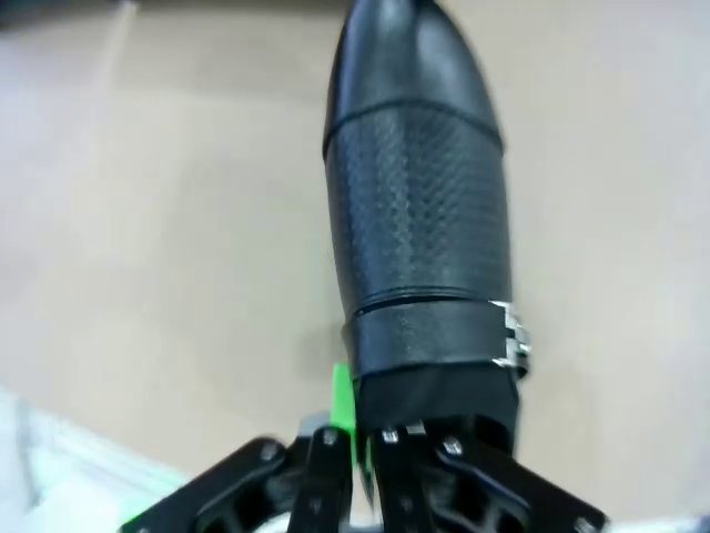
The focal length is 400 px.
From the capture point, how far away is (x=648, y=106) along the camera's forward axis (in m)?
0.234

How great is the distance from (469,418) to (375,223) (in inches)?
2.87

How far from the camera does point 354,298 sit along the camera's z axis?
0.469 ft

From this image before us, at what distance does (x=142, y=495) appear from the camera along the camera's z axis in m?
0.305

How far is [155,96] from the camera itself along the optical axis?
10.21 inches

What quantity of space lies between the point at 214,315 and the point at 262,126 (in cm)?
13.5

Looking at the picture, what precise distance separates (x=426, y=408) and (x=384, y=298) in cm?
3.9

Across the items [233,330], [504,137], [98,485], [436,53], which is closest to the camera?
[436,53]

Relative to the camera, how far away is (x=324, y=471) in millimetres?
90

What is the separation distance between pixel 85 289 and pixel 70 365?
7.5cm

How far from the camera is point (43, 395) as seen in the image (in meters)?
0.291

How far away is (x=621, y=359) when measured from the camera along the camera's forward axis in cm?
25.2

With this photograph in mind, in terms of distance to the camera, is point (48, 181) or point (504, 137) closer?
point (504, 137)

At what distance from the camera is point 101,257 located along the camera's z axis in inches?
10.76

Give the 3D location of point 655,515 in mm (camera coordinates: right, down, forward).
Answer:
(296, 238, 261)

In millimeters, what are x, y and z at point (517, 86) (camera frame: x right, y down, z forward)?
(112, -129, 242)

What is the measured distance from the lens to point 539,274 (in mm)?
252

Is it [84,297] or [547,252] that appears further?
[84,297]

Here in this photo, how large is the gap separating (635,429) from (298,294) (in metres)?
0.290

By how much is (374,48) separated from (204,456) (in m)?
0.300

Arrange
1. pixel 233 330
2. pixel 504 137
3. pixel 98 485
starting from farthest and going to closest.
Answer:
pixel 98 485 → pixel 233 330 → pixel 504 137

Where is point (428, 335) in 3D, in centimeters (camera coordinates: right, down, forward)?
(2.4, 2.0, 12.8)

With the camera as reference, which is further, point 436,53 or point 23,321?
point 23,321
